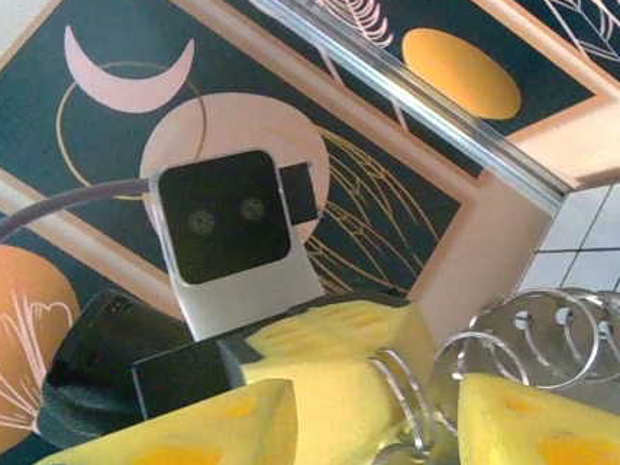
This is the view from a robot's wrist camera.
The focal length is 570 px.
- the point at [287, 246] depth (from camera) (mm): 211
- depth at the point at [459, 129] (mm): 804
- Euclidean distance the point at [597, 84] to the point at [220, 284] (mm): 529
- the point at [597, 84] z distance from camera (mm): 573
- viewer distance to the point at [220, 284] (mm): 205
